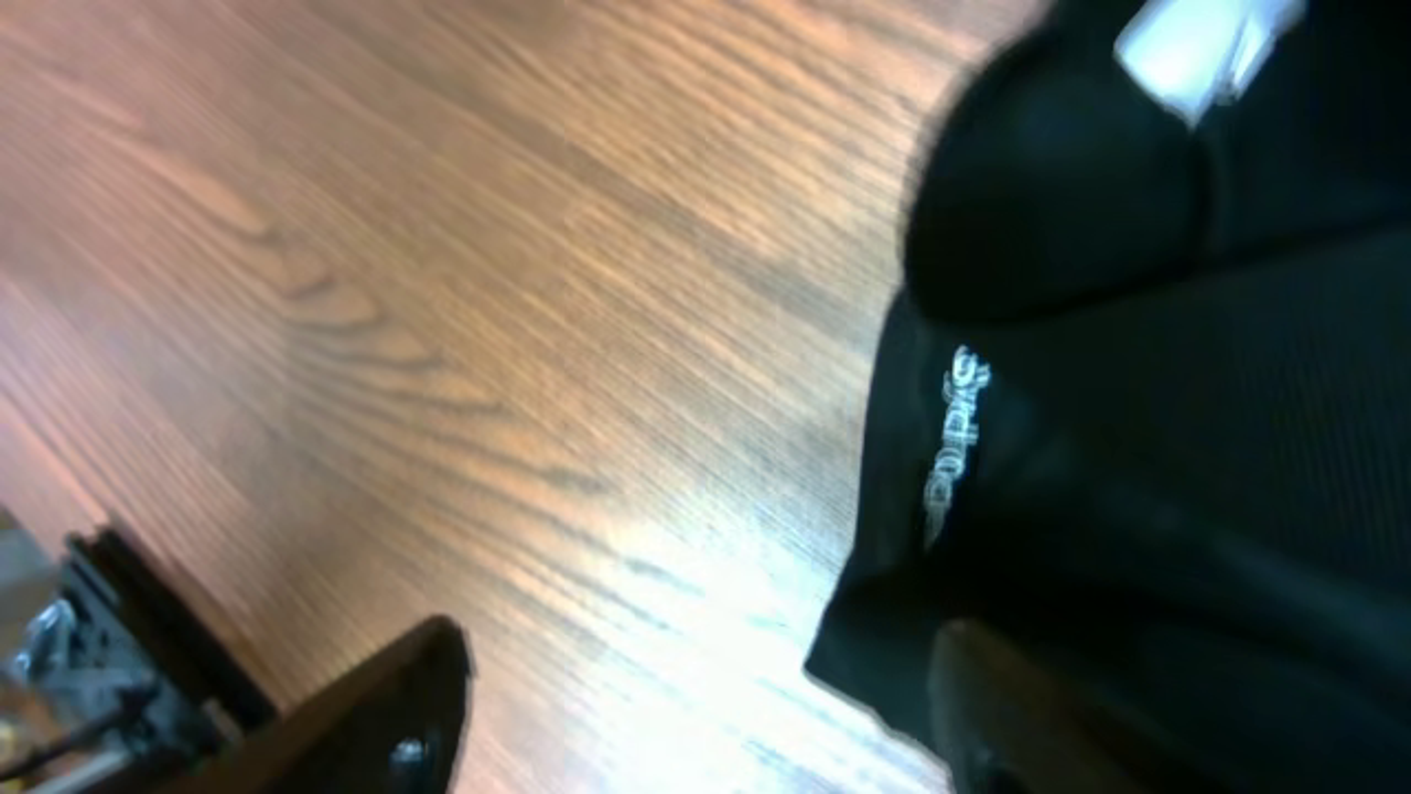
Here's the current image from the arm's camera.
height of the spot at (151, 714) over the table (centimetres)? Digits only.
3.5
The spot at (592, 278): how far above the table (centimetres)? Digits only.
0.0
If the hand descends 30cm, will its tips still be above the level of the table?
no
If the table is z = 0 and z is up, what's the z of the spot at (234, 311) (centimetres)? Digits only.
0.0
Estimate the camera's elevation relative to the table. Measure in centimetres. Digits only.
20.0
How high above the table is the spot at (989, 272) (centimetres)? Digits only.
1.6
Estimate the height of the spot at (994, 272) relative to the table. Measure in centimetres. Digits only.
1.6
